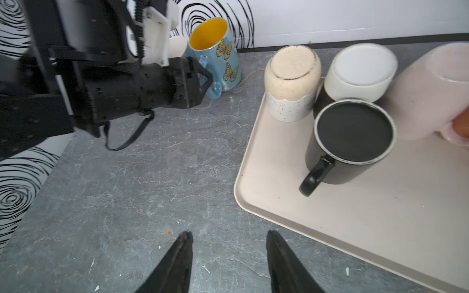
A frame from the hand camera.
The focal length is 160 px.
Q1. Pick the one closer to the gripper's fingertips: the black mug at (353,134) or the speckled mug at (292,83)?
A1. black mug

Q2. farther from the fingertips — the upright blue butterfly mug at (223,56) or the beige tray at (256,198)?
A2. upright blue butterfly mug

Q3. If the gripper wants to line up with the white mug at (360,70), which way should it move laterally?
A3. right

Q4. i need to know: does the upright blue butterfly mug at (223,56) go farther from the camera or closer to the camera when it's moved to the white mug at (360,70)?
A4. closer

Q5. To get to the black mug at (353,134), what vertical direction in the photo does the white mug at (360,70) need to move in?
A5. down

